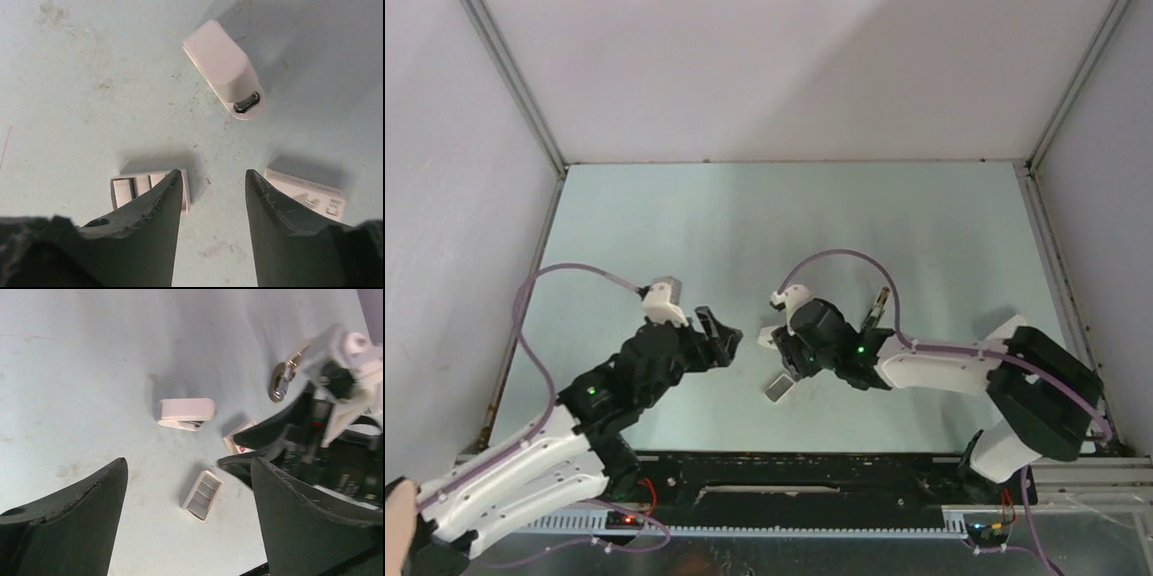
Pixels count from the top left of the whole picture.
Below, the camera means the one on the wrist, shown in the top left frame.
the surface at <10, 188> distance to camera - 224 mm
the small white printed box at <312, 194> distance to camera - 160 mm
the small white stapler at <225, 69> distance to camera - 123 mm
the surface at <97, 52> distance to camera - 197 mm
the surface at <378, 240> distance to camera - 32 mm
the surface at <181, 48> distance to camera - 184 mm
